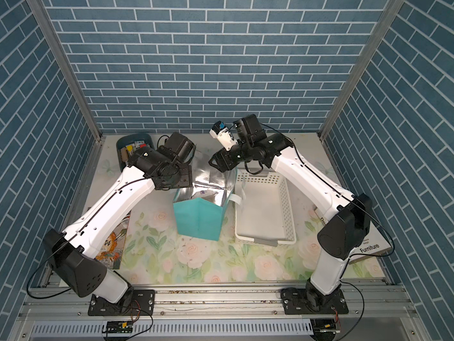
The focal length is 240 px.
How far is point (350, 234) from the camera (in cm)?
47.2
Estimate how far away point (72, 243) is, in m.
0.41
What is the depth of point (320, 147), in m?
1.20
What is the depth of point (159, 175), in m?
0.51
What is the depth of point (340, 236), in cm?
46.8
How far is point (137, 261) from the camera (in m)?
0.84
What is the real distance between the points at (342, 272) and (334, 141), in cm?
78.3
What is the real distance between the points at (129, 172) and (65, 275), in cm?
22.1
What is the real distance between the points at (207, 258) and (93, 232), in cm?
52.4
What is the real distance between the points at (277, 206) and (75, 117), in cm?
97.1
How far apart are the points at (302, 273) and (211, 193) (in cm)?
41.9
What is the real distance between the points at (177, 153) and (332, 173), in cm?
84.3
